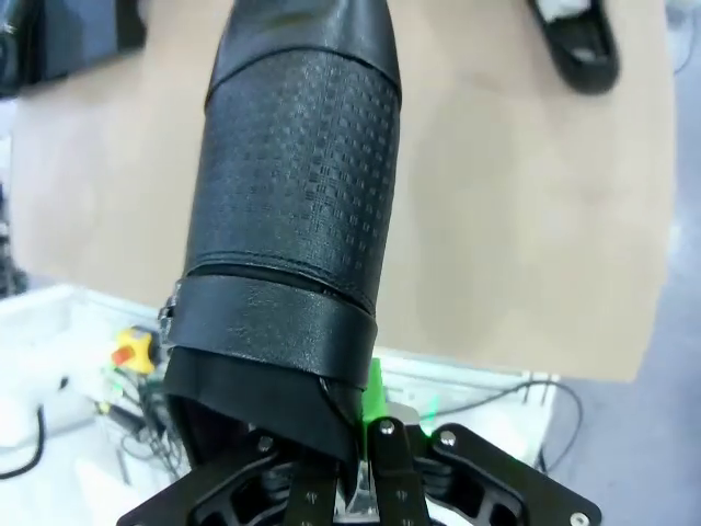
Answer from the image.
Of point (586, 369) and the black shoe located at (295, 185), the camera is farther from point (586, 369).
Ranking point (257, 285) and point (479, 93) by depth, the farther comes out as point (479, 93).
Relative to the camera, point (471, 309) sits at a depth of 17in.
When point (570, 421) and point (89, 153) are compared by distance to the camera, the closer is point (89, 153).
